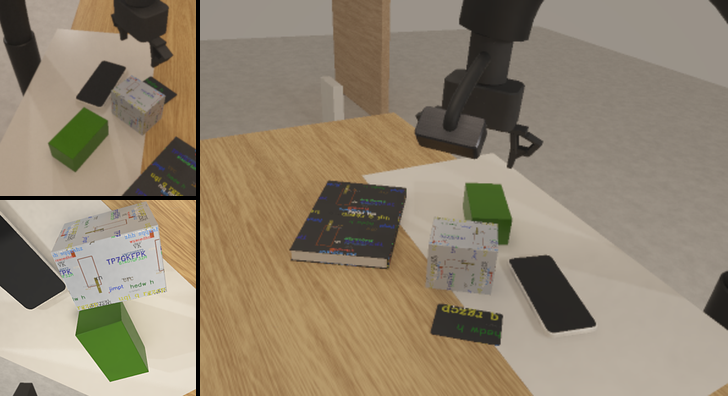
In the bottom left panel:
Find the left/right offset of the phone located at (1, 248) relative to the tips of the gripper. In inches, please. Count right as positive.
-5.1
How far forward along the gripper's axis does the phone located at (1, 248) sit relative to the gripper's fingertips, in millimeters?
173
